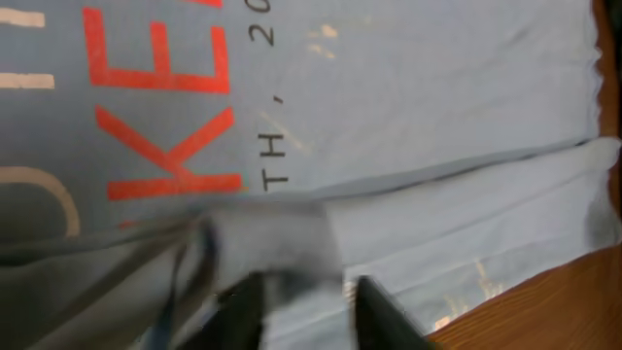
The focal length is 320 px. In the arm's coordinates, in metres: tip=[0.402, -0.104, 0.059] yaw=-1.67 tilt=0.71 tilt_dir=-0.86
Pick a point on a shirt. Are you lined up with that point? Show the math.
Shirt: at (277, 238)
Spot straight below the gripper: (241, 250)
Error right in the picture ≈ 0.019 m
Error up in the picture ≈ 0.004 m
Picture right, in the arm's axes = (cos(yaw), sin(yaw)) = (cos(-1.67), sin(-1.67)) = (-0.099, -0.995)
Picture up, in the arm's axes = (-sin(yaw), cos(yaw)) = (0.995, -0.099)
Move = error right * picture right + error up * picture up = 0.019 * (-0.099, -0.995) + 0.004 * (0.995, -0.099) = (0.002, -0.019) m
Target = tip + move = (0.402, -0.104) + (0.002, -0.019) = (0.404, -0.123) m
Length of the move = sqrt(0.002^2 + (-0.019)^2) = 0.019 m
Lined up (within 0.02 m)? 0.019 < 0.02, so yes
